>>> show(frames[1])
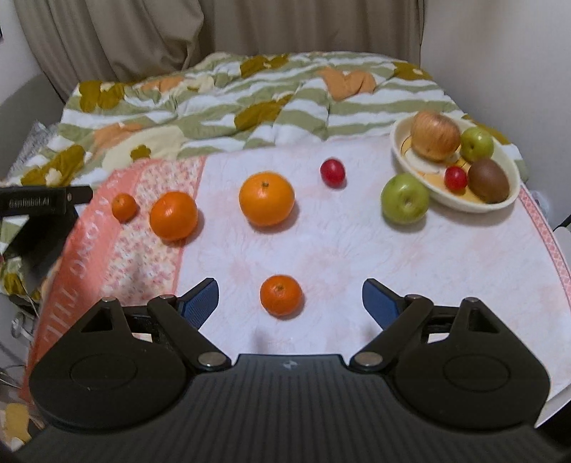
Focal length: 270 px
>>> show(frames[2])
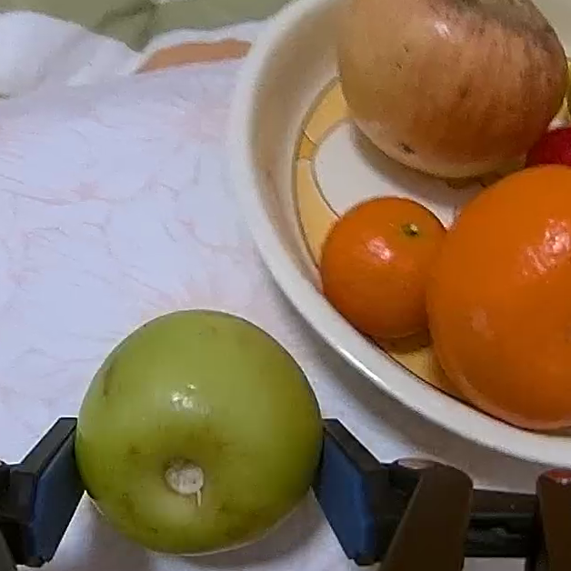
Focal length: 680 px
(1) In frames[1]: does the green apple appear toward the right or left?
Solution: Right
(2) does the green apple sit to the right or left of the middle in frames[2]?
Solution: Left
